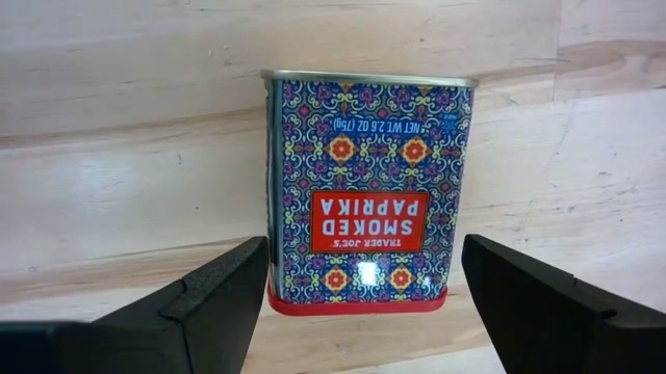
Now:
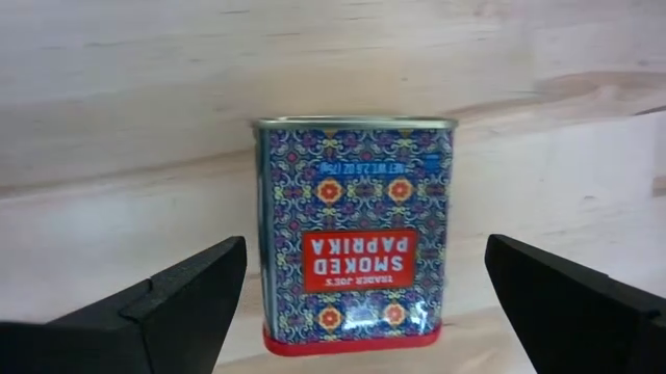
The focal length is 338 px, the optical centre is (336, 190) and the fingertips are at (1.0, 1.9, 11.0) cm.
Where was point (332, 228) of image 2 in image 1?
[343, 188]
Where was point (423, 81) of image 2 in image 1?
[440, 42]
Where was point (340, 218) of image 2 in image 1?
[351, 178]
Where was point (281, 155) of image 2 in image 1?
[293, 108]
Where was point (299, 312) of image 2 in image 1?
[305, 272]
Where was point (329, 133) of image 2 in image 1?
[345, 86]
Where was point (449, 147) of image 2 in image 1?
[468, 107]
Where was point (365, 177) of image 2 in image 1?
[380, 135]
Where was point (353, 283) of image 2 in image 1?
[361, 245]
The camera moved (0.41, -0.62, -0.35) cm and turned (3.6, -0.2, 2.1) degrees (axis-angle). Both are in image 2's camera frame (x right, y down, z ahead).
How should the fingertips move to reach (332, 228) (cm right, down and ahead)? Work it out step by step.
Same point in image 1: (343, 188)
Lens distortion: small
With the camera's turn undone = (343, 188) rotated by (-3.6, 0.2, -2.1) degrees = (345, 209)
Disparity in y = 209 − 228 = -19 px
Pixels from centre = 209 − 190 = 19 px
Depth = (focal length × move down − pixels from centre × move ahead) / disparity = (338 × (-0.62) − 19 × (-0.35)) / (-19) = (-209.56 − (-6.65)) / (-19) = -202.91 / (-19) = 10.7 cm
Right of the camera = (x − centre x) × depth / focal length = (332 − 336) × 10.7 / 338 = -0.1 cm
Down from the camera = (y − centre y) × depth / focal length = (228 − 190) × 10.7 / 338 = 1.2 cm
Offset = (right, down, depth) − fingertips = (-0.1, 1.2, 10.7) − (1.0, 1.9, 11.0) = (-1.1, -0.7, -0.3) cm
Between the fingers? yes
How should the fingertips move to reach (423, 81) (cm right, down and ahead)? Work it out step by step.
Same point in image 1: (440, 42)
Lens distortion: small
With the camera's turn undone = (440, 42) rotated by (-3.6, 0.2, -2.1) degrees = (434, 63)
Disparity in y = 63 − 81 = -18 px
Pixels from centre = 63 − 190 = -127 px
Depth = (focal length × move down − pixels from centre × move ahead) / disparity = (338 × (-0.62) − (-127) × (-0.35)) / (-18) = (-209.56 − 44.45) / (-18) = -254.01 / (-18) = 14.1 cm
Right of the camera = (x − centre x) × depth / focal length = (423 − 336) × 14.1 / 338 = 3.6 cm
Down from the camera = (y − centre y) × depth / focal length = (81 − 190) × 14.1 / 338 = -4.5 cm
Offset = (right, down, depth) − fingertips = (3.6, -4.5, 14.1) − (1.0, 1.9, 11.0) = (2.6, -6.4, 3.1) cm
Between the fingers? no
